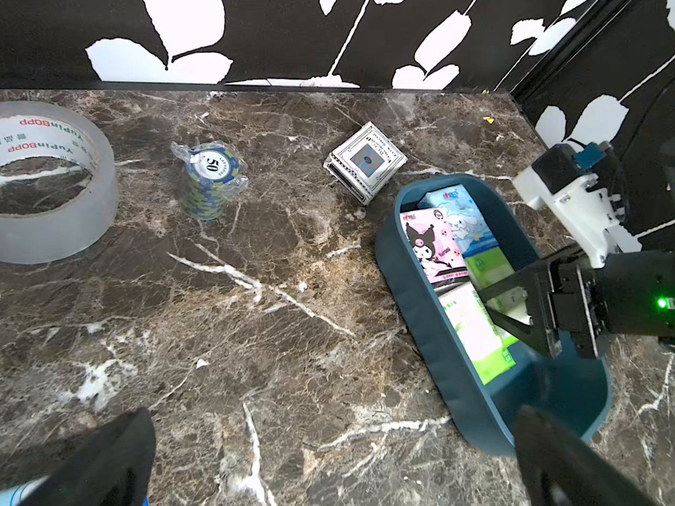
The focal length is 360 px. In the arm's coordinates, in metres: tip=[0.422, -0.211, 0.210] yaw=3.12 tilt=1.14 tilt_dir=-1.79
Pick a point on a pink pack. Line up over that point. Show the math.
Pink pack: pixel (427, 229)
Going straight down, the gripper lands at: (224, 472)
Gap right in the image ≈ 0.143 m
Gap up in the image ≈ 0.181 m
Image right, in the arm's axes = (cos(yaw), sin(yaw)) = (cos(3.12), sin(3.12)) = (-1.000, 0.022)
Image up, in the arm's axes = (-sin(yaw), cos(yaw)) = (-0.022, -1.000)
Move = gap right × image right + gap up × image up = 0.143 × (-1.000, 0.022) + 0.181 × (-0.022, -1.000) = (-0.147, -0.178) m
Goal = tip + move = (0.422, -0.211) + (-0.147, -0.178) = (0.275, -0.389) m
Distance to move = √((-0.147)² + (-0.178)²) = 0.231 m
Lined up before the move (within 0.02 m)? 0.231 ≥ 0.02, so no
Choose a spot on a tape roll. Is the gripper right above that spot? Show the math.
Tape roll: pixel (0, 132)
Going straight down, the gripper lands at: (224, 472)
Gap right in the image ≈ -0.193 m
Gap up in the image ≈ 0.181 m
Image right, in the arm's axes = (cos(yaw), sin(yaw)) = (cos(3.12), sin(3.12)) = (-1.000, 0.022)
Image up, in the arm's axes = (-sin(yaw), cos(yaw)) = (-0.022, -1.000)
Move = gap right × image right + gap up × image up = -0.193 × (-1.000, 0.022) + 0.181 × (-0.022, -1.000) = (0.189, -0.185) m
Goal = tip + move = (0.422, -0.211) + (0.189, -0.185) = (0.611, -0.396) m
Distance to move = √(0.189² + (-0.185)²) = 0.264 m
Lined up (within 0.02 m)? 0.264 ≥ 0.02, so no
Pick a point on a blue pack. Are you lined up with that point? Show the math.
Blue pack: pixel (474, 238)
Going straight down, the gripper lands at: (224, 472)
Gap right in the image ≈ 0.201 m
Gap up in the image ≈ 0.187 m
Image right, in the arm's axes = (cos(yaw), sin(yaw)) = (cos(3.12), sin(3.12)) = (-1.000, 0.022)
Image up, in the arm's axes = (-sin(yaw), cos(yaw)) = (-0.022, -1.000)
Move = gap right × image right + gap up × image up = 0.201 × (-1.000, 0.022) + 0.187 × (-0.022, -1.000) = (-0.205, -0.183) m
Goal = tip + move = (0.422, -0.211) + (-0.205, -0.183) = (0.217, -0.394) m
Distance to move = √((-0.205)² + (-0.183)²) = 0.275 m
Lined up (within 0.02 m)? 0.275 ≥ 0.02, so no
